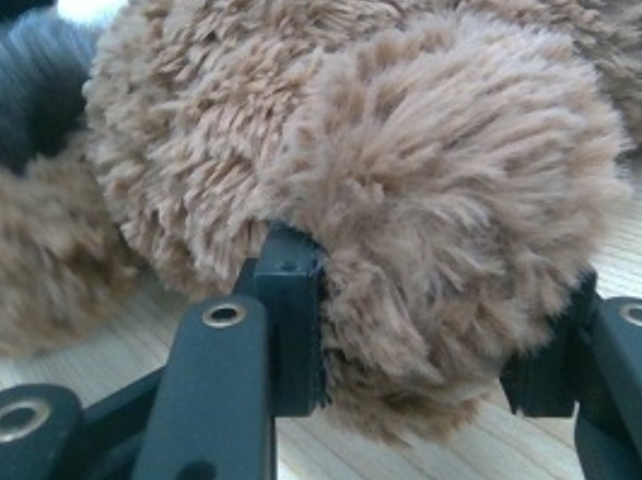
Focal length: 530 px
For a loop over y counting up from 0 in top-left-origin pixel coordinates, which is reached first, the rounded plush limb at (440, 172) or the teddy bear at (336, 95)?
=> The teddy bear
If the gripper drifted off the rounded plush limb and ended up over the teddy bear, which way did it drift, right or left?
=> Left
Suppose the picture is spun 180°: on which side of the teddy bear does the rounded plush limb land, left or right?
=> Left
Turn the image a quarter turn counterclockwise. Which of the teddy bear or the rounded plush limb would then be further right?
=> The rounded plush limb
